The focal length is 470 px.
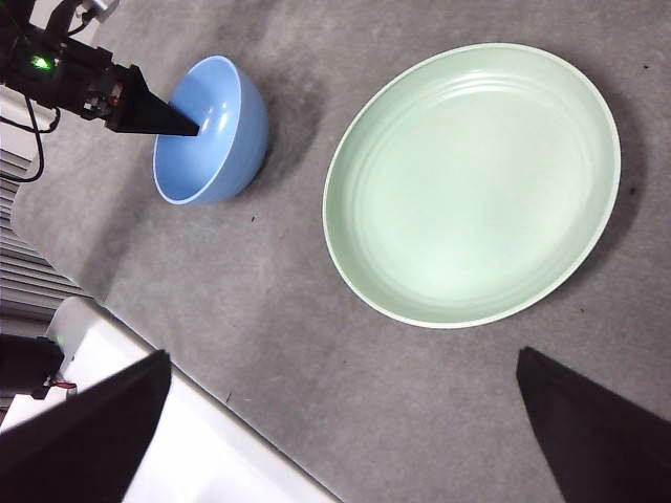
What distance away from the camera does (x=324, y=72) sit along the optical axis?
43.9cm

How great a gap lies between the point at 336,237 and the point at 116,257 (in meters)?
0.310

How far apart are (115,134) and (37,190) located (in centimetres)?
17.6

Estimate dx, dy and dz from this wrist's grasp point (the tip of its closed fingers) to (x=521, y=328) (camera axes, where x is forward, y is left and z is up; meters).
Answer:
(0.168, -0.108, -0.018)

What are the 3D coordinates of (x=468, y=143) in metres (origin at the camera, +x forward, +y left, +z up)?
(0.338, -0.089, 0.077)

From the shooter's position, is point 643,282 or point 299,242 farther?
point 299,242

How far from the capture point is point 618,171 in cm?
26.3

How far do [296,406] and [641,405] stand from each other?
0.224 metres

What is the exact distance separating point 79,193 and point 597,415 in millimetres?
666

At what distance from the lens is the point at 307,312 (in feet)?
1.234

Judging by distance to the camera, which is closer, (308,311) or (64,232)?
(308,311)

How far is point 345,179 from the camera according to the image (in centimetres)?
36.6

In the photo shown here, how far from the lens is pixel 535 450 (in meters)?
0.269

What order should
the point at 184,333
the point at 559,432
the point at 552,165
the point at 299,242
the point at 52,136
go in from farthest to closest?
the point at 52,136 > the point at 184,333 > the point at 299,242 > the point at 552,165 > the point at 559,432

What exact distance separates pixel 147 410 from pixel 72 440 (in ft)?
0.082

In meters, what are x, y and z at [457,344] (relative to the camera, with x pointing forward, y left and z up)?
(0.309, -0.074, -0.061)

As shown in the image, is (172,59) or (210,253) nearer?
(210,253)

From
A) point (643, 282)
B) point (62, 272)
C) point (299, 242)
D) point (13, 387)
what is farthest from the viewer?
point (62, 272)

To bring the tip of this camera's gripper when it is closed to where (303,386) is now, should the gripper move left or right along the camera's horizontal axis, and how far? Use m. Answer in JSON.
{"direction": "left", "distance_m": 0.032}

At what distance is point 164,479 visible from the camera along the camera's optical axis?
0.407 meters

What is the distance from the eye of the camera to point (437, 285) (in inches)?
12.59

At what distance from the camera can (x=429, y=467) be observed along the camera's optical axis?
29.6 cm

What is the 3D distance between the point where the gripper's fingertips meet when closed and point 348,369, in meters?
0.229

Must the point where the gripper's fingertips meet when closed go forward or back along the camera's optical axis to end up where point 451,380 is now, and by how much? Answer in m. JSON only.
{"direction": "forward", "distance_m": 0.181}

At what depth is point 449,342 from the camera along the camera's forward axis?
1.023 feet

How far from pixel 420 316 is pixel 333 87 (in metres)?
0.235

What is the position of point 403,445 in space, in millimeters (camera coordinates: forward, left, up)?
(308, -38, -127)
